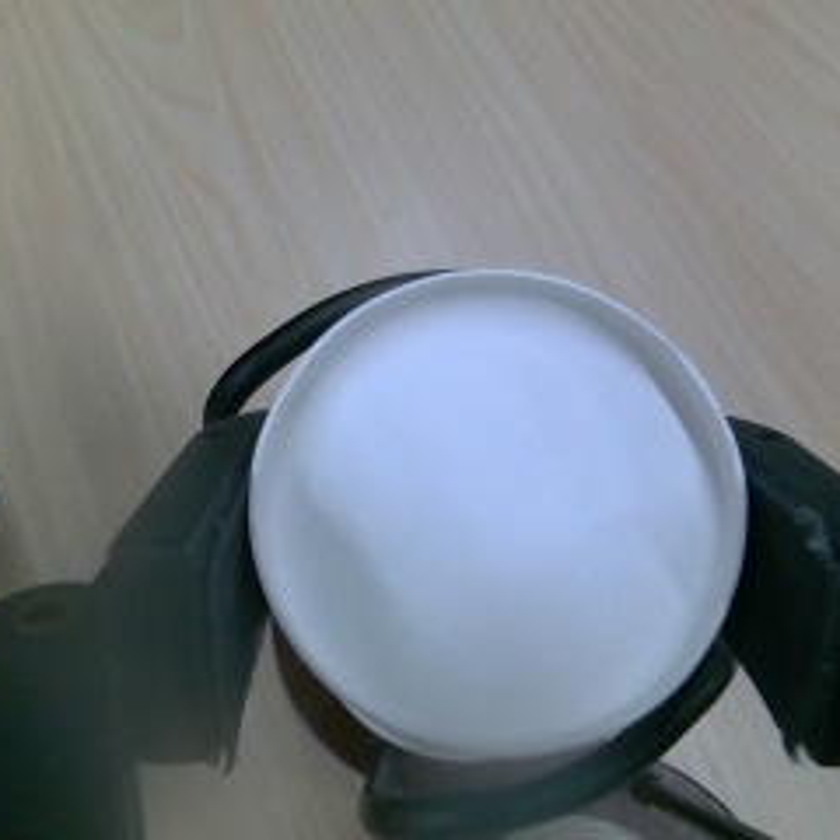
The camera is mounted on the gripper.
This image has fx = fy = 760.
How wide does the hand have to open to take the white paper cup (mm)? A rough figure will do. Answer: 53
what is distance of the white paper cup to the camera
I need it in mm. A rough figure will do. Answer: 82
